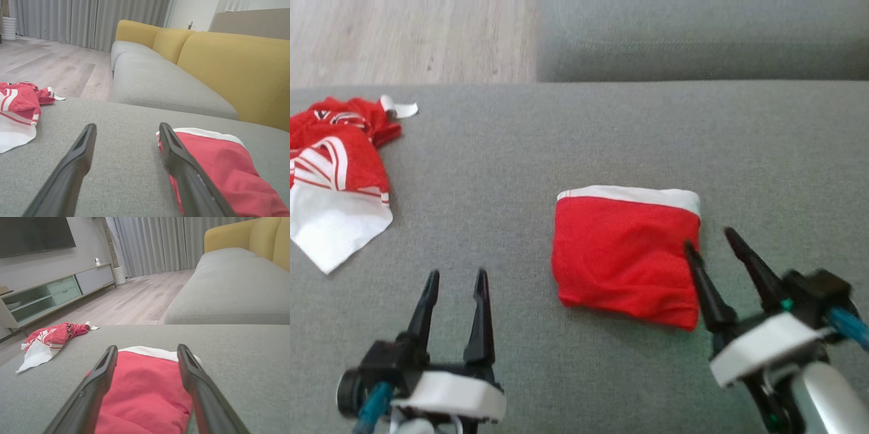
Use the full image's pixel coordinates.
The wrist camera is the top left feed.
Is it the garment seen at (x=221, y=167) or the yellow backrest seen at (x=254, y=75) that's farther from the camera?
The more distant is the yellow backrest.
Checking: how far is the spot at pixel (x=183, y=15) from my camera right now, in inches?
Roughly 100.3 inches from the viewpoint.
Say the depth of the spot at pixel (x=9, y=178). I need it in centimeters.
The spot at pixel (x=9, y=178) sits about 17.4 centimeters away.
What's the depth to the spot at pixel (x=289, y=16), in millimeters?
The camera is 1012 millimeters from the spot at pixel (x=289, y=16).
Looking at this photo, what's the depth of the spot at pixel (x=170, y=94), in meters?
It's roughly 0.703 meters from the lens.
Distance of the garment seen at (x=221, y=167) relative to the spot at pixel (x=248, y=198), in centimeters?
Approximately 4.9 centimeters.
